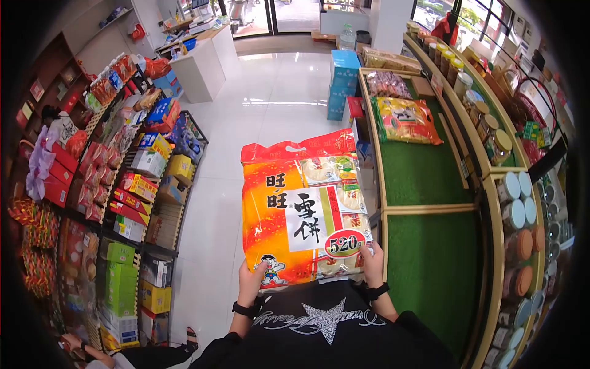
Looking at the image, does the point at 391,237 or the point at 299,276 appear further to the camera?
the point at 391,237

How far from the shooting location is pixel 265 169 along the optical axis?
496 millimetres

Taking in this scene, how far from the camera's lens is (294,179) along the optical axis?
480mm

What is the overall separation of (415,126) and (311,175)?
0.90 metres

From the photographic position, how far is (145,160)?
1.08 metres

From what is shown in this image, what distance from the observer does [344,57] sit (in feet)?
4.70

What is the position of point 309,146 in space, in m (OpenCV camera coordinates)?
(0.051, -0.105, 0.567)

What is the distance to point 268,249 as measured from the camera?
15.84 inches

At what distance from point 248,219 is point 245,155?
209 millimetres

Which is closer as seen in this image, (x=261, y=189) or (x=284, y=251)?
(x=284, y=251)

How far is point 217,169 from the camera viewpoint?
66.30 inches

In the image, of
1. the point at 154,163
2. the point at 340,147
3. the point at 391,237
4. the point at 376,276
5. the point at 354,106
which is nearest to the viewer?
the point at 376,276

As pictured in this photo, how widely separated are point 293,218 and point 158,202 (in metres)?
1.80

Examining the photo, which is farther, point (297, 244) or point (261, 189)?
point (261, 189)

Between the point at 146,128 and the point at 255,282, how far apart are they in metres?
1.51

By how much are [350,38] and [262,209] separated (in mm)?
2796

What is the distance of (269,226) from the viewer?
420mm

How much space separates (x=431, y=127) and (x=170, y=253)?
7.272ft

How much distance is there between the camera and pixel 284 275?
0.39 meters

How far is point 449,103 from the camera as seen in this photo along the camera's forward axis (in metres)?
0.59

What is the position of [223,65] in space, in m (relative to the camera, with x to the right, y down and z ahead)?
(-0.987, -1.634, 2.179)

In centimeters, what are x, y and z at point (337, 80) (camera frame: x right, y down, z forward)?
(39.1, -87.3, 145.4)

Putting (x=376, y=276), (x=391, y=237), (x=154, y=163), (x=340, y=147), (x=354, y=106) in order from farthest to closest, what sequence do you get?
(x=354, y=106)
(x=154, y=163)
(x=391, y=237)
(x=340, y=147)
(x=376, y=276)
